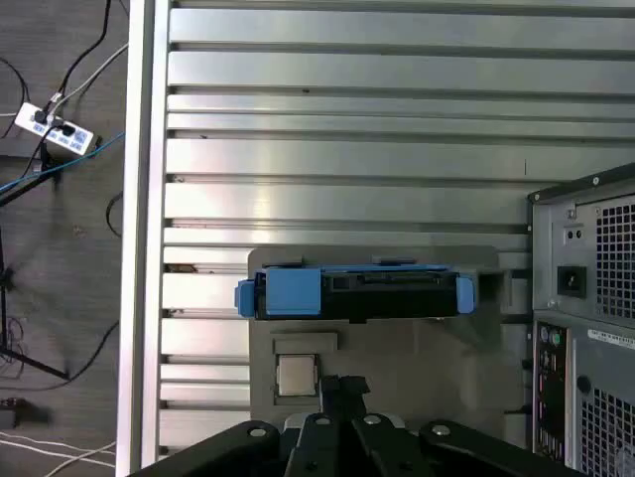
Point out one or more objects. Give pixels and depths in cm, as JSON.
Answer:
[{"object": "grey holder tray", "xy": [416, 357], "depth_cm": 33.7}, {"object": "disk", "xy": [352, 295], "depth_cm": 19.2}, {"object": "small square processor chip", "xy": [296, 375], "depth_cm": 32.6}]

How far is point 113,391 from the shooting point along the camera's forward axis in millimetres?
1166

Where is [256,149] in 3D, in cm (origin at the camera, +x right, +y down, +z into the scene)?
(-5.2, -8.3, 35.2)

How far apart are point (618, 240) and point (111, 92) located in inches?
52.81

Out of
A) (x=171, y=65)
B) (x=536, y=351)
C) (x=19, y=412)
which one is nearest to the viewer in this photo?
(x=536, y=351)

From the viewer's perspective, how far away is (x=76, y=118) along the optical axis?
119.7 centimetres

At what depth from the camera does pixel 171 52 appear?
0.355 metres

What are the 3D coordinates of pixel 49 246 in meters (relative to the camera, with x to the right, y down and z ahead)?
(-0.802, 0.012, 1.175)

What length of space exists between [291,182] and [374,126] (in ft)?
0.294

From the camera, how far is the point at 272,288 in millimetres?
188

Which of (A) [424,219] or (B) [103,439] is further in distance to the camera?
(B) [103,439]

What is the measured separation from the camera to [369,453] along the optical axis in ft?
0.321

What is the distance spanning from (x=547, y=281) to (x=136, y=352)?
362 mm

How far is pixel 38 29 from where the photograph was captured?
1219 millimetres

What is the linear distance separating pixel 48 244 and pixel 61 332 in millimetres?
265

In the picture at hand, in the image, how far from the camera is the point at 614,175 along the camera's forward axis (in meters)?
0.249

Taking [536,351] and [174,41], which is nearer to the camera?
[536,351]

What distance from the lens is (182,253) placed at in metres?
0.349
